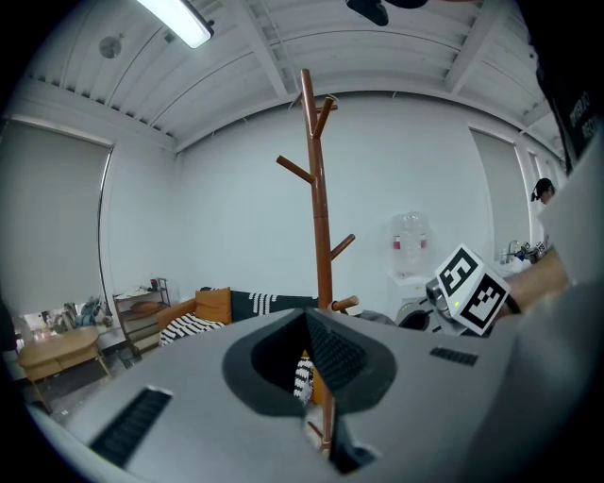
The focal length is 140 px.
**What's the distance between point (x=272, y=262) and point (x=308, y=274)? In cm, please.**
Approximately 36.3 cm.

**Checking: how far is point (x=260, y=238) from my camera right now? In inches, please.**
Approximately 53.5 in.

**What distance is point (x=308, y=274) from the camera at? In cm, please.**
Approximately 124.6 cm.

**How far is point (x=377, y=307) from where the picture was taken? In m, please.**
Approximately 1.085 m.

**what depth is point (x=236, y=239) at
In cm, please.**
Approximately 142.8 cm.

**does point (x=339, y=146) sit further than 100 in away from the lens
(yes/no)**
No.

